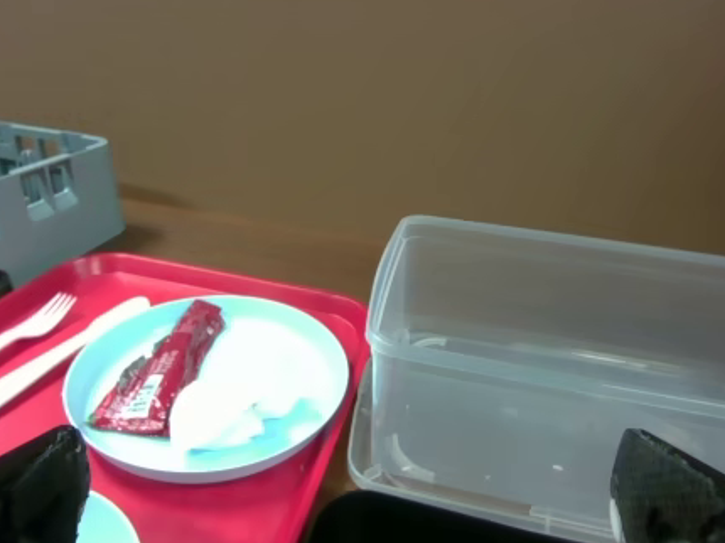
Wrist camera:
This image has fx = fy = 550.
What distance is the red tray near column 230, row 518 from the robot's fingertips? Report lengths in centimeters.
22.7 cm
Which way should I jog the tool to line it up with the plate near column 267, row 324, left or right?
left
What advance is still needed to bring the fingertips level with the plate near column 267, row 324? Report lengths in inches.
11.8 in
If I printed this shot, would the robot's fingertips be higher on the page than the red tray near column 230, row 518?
yes
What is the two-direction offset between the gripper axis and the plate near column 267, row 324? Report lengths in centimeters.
left 6.8 cm; down 16.2 cm
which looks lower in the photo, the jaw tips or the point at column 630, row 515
the point at column 630, row 515
